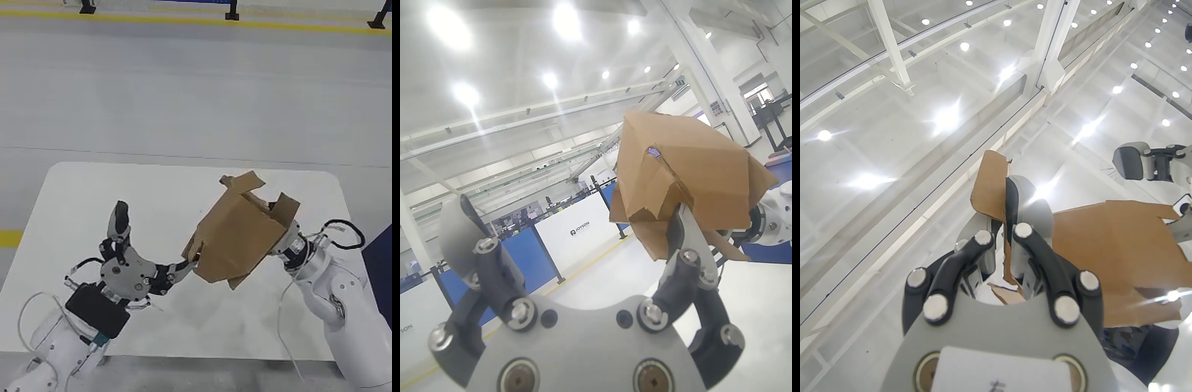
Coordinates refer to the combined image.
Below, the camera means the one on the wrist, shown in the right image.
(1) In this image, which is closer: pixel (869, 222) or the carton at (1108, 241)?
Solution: It's the carton at (1108, 241).
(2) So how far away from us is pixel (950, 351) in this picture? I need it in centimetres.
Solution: Close to 5.0 cm.
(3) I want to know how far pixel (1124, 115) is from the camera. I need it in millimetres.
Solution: Approximately 4070 mm.
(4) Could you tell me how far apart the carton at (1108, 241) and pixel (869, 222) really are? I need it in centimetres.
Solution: My estimate is 475.1 cm.
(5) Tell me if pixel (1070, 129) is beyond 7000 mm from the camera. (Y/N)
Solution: N.
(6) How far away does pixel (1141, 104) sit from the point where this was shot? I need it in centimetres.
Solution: 422.5 cm, roughly.
